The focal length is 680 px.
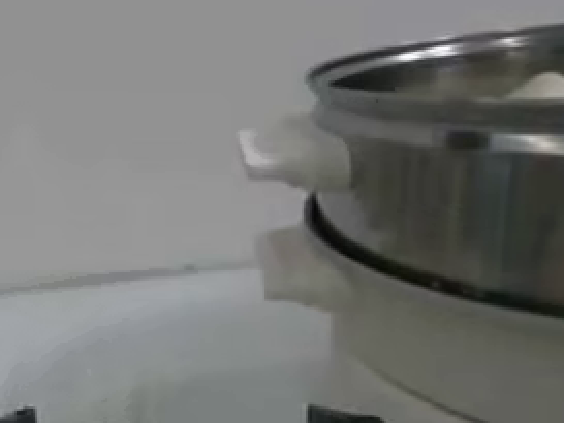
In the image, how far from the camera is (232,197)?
0.682 m

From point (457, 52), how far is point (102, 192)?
354 millimetres

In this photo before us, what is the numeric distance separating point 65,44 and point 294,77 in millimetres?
216

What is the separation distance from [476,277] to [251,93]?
42.9 cm

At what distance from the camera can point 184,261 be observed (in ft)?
2.271

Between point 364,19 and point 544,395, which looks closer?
point 544,395

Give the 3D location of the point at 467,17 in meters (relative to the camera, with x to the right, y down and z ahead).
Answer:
(0.162, -0.174, 0.673)

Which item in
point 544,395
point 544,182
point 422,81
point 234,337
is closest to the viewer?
point 544,182

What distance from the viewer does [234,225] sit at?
2.267ft

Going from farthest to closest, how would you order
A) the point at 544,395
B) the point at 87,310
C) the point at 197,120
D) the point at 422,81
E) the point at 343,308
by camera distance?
the point at 197,120 → the point at 87,310 → the point at 422,81 → the point at 343,308 → the point at 544,395

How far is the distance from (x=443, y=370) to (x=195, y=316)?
339 millimetres

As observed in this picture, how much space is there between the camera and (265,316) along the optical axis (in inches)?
23.22

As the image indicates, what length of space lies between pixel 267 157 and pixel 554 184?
117 millimetres

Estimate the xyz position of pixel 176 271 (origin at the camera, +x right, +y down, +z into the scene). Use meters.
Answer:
(-0.109, 0.061, 0.691)

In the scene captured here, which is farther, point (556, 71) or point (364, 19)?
point (364, 19)

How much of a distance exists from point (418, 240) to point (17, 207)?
484 millimetres

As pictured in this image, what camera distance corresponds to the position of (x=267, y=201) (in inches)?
27.17

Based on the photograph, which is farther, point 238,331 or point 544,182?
point 238,331

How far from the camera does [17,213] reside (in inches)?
25.48

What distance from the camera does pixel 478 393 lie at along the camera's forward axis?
27.7 cm

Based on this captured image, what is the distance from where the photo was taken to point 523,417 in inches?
10.66

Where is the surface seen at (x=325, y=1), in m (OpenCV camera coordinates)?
(0.035, -0.188, 0.646)

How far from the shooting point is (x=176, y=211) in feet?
2.218
